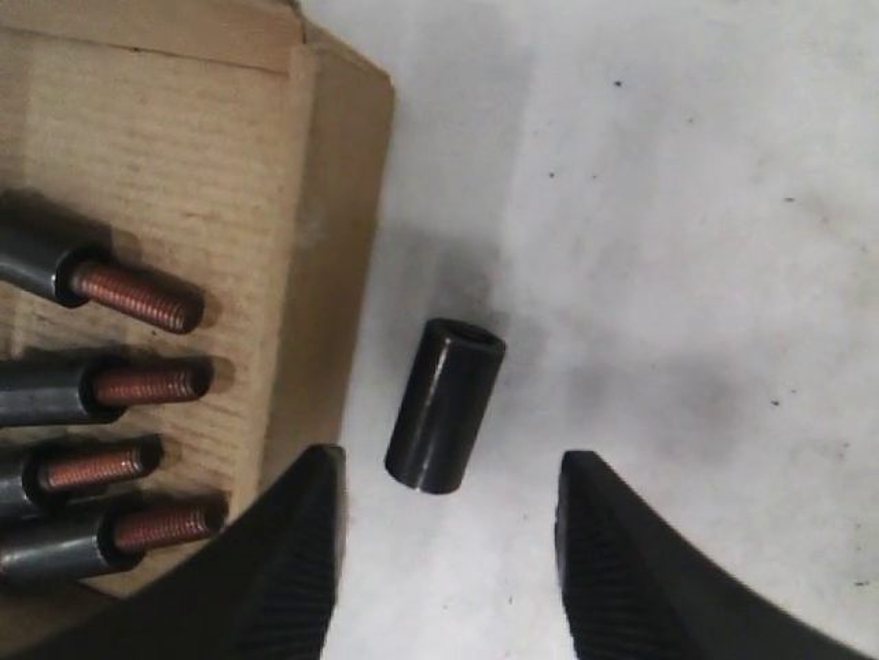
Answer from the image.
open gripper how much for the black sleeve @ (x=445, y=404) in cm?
1.7 centimetres, roughly.
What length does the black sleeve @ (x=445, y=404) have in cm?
About 3.6 centimetres, I think.
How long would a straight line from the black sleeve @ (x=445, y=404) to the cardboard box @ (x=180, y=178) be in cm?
I get 8.7 centimetres.
